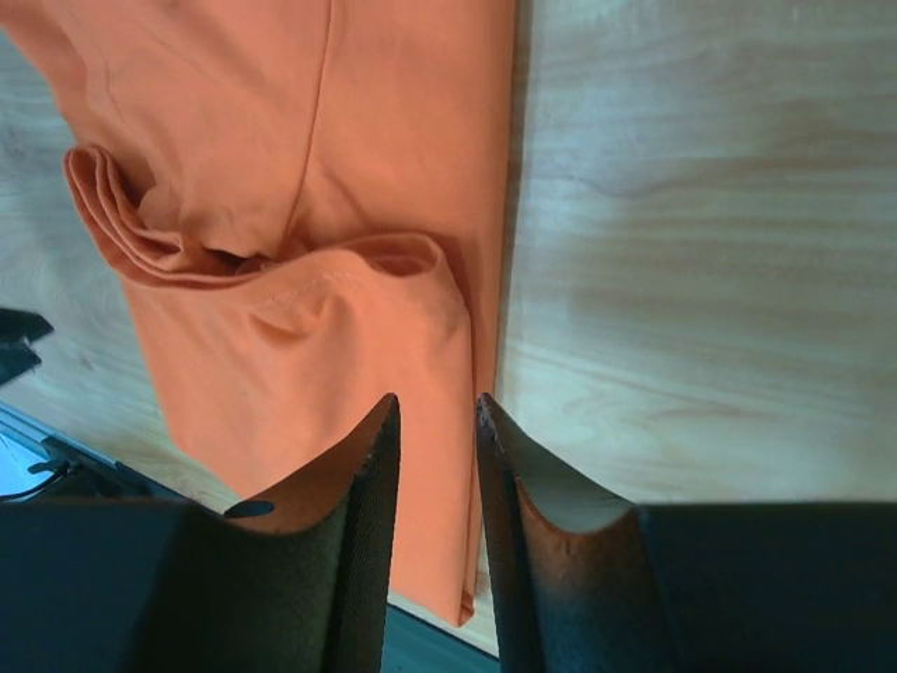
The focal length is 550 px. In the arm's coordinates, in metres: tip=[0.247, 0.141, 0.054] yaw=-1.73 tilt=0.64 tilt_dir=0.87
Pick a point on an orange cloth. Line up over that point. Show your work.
Orange cloth: at (285, 168)
Spot straight below the gripper: (501, 345)
Error right in the image: about -0.069 m
Error up in the image: about 0.052 m
Image right, in the arm's axes = (cos(yaw), sin(yaw)) = (cos(-1.73), sin(-1.73)) = (-0.159, -0.987)
Image up, in the arm's axes = (-sin(yaw), cos(yaw)) = (0.987, -0.159)
Move = error right * image right + error up * image up = -0.069 * (-0.159, -0.987) + 0.052 * (0.987, -0.159) = (0.062, 0.060) m
Target = tip + move = (0.247, 0.141) + (0.062, 0.060) = (0.309, 0.201) m
Distance to move = sqrt(0.062^2 + 0.060^2) = 0.086 m
Lined up before the move (within 0.02 m)? 0.086 >= 0.02, so no
